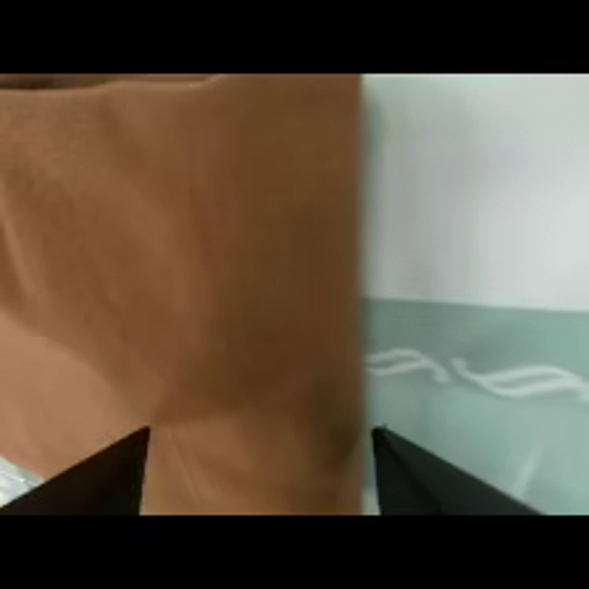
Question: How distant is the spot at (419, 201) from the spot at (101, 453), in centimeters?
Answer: ~10.8 centimeters

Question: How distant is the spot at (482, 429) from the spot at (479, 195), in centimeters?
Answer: ~6.1 centimeters

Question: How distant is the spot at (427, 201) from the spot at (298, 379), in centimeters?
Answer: ~6.6 centimeters

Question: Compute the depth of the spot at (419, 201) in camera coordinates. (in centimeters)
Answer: ~14.0 centimeters

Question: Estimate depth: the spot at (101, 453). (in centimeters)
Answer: ~16.9 centimeters

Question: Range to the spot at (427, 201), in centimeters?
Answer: ~13.9 centimeters

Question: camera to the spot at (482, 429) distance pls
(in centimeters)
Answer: ~15.5 centimeters

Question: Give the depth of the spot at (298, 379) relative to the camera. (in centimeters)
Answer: ~17.9 centimeters

